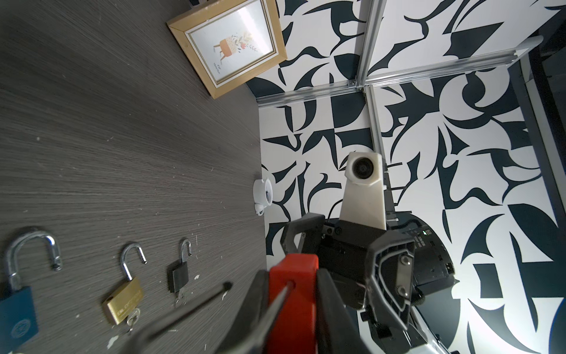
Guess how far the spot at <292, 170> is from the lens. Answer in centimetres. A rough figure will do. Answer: 80
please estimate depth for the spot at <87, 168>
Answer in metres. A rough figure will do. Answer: 0.20
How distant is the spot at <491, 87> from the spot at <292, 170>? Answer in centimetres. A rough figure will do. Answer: 76
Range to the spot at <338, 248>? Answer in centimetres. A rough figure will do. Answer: 20
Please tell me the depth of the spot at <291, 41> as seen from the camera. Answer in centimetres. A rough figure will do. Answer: 59
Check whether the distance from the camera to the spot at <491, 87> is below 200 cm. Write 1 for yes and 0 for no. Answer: 1
